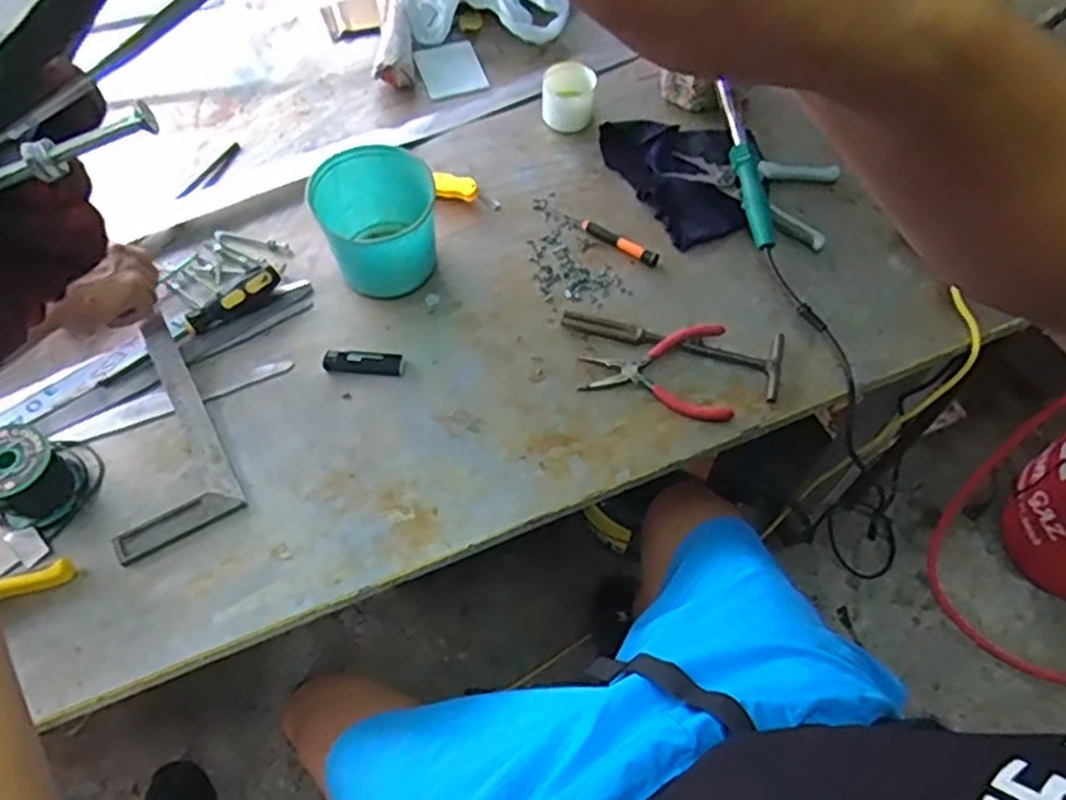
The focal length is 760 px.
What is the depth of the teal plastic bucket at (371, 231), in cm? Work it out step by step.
Edges: (371, 145), (371, 298)
True size parallel to the image plane ≈ 16.0 cm
Size in pixels = 298 - 145 = 153 px
Distance = focal length · true size / size in pixels = 760 · 16.0 / 153 = 79.5 cm
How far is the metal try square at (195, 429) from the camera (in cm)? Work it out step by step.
Edges: (144, 320), (234, 513)
True size parallel to the image plane ≈ 20.1 cm
Size in pixels = √((234 - 144)² + (513 - 320)²) = 213 px
Distance = focal length · true size / size in pixels = 760 · 20.1 / 213 = 71.7 cm
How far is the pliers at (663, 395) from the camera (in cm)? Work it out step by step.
Edges: (580, 358), (734, 416)
True size parallel to the image plane ≈ 16.1 cm
Size in pixels = √((734 - 580)² + (416 - 358)²) = 165 px
Distance = focal length · true size / size in pixels = 760 · 16.1 / 165 = 74.2 cm
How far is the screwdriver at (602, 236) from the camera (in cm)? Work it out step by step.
Edges: (555, 211), (658, 261)
True size parallel to the image plane ≈ 12.9 cm
Size in pixels = √((658 - 555)² + (261 - 211)²) = 114 px
Distance = focal length · true size / size in pixels = 760 · 12.9 / 114 = 86.0 cm
